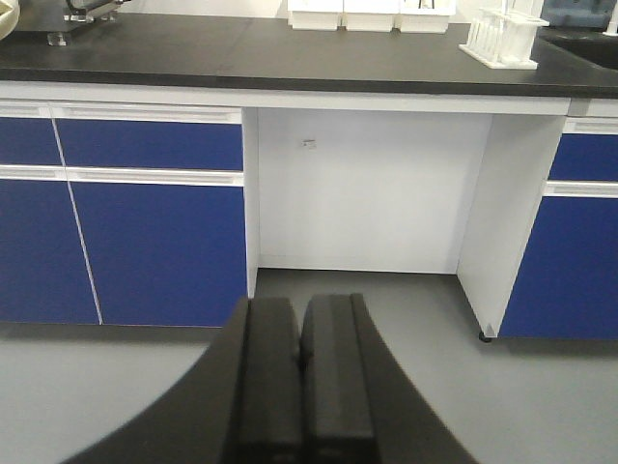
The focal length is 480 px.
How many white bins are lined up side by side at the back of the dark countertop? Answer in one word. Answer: Three
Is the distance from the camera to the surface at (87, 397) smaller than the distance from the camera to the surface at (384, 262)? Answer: Yes
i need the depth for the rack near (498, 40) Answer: 3.4 ft
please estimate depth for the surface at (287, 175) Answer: 4.6 ft
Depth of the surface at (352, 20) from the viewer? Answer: 4.5 ft
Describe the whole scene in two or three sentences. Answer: A long bench with a black top stands on a plain grey floor, with blue drawers and doors on both sides of an open white knee space. White containers and a white rack-like item sit on the bench, and a metal fixture is partly visible at the upper left. The dark fingers of a gripper reach up from the bottom of the view.
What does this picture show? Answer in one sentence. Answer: It shows a lab-style bench with a black countertop and blue cabinets, seen from a camera with dark gripper fingers in the foreground.
